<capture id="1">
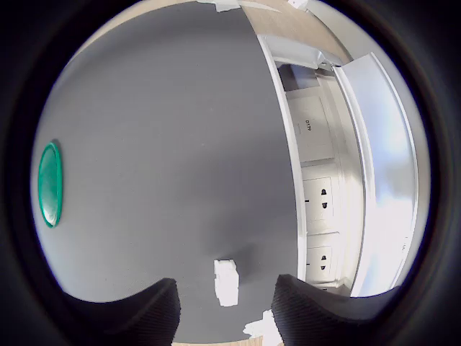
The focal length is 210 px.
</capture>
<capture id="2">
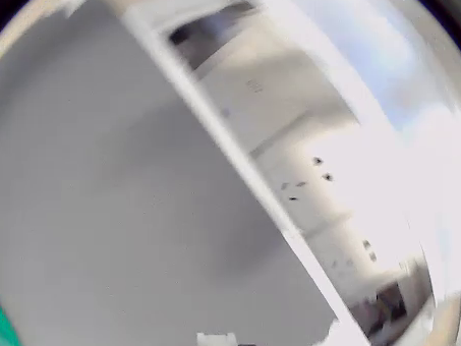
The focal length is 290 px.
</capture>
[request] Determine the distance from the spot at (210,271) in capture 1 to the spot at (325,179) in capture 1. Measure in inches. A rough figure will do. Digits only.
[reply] 7
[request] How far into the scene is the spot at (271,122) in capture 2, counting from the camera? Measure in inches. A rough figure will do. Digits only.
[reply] 10
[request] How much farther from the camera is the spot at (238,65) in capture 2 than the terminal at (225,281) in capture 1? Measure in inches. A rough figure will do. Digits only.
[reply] 6
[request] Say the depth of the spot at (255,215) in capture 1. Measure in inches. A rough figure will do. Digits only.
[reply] 5
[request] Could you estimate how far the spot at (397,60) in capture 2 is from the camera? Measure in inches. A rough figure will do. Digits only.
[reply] 5
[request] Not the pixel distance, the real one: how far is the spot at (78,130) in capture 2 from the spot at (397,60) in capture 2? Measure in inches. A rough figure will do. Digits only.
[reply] 7
